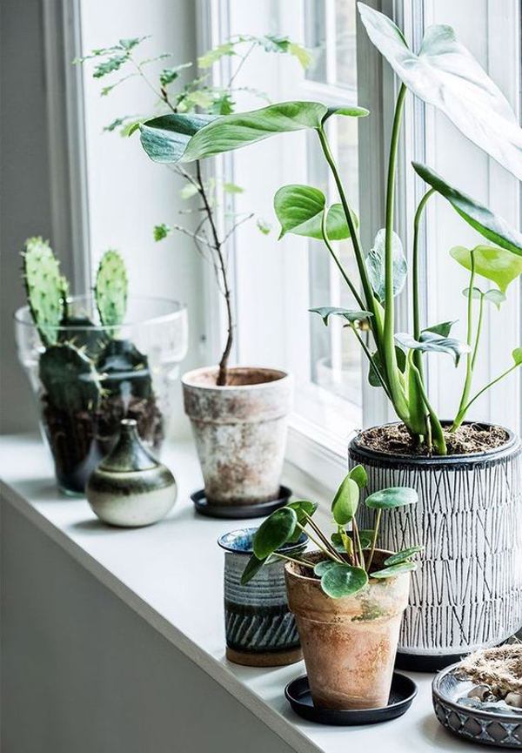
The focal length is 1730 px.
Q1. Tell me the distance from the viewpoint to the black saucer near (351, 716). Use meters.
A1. 1.47 m

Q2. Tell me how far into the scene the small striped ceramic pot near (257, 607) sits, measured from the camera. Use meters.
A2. 1.58 m

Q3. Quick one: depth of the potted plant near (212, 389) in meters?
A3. 1.95 m

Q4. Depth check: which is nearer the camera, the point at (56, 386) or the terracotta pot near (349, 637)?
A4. The terracotta pot near (349, 637)

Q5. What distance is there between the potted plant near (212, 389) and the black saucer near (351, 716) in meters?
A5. 0.57 m

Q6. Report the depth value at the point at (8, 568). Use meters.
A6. 2.42 m

